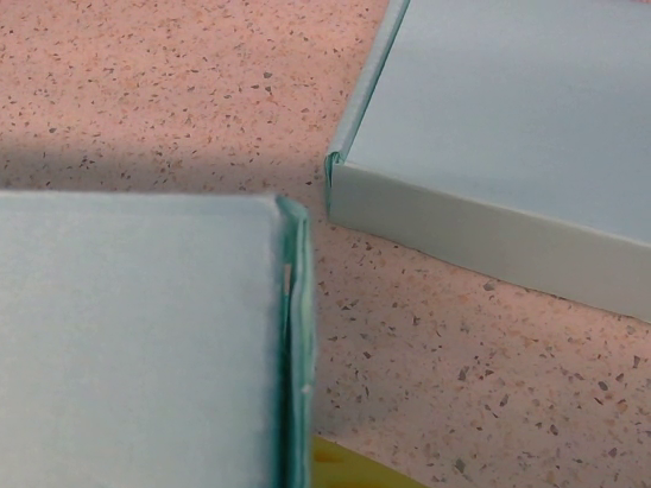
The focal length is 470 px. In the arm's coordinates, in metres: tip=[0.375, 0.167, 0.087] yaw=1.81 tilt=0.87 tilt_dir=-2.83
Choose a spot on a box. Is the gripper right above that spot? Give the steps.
Box: at (491, 149)
Where the gripper would land: (279, 462)
Gap right in the picture ≈ 0.069 m
Gap up in the picture ≈ 0.098 m
Picture right, in the arm's axes = (cos(yaw), sin(yaw)) = (cos(1.81), sin(1.81)) = (-0.237, 0.972)
Picture up, in the arm's axes = (-sin(yaw), cos(yaw)) = (-0.972, -0.237)
Move = gap right * picture right + gap up * picture up = 0.069 * (-0.237, 0.972) + 0.098 * (-0.972, -0.237) = (-0.112, 0.044) m
Goal = tip + move = (0.375, 0.167) + (-0.112, 0.044) = (0.263, 0.211) m
Length of the move = sqrt((-0.112)^2 + 0.044^2) = 0.120 m
Lined up (within 0.02 m)? 0.120 >= 0.02, so no
